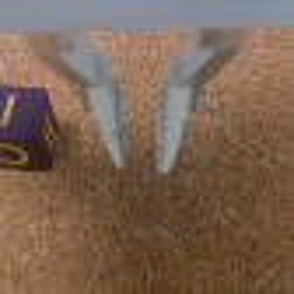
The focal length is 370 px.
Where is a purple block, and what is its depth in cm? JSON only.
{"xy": [29, 127], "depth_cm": 19.3}
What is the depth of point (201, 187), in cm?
21.9
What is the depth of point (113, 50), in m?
0.27
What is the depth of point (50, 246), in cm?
19.8
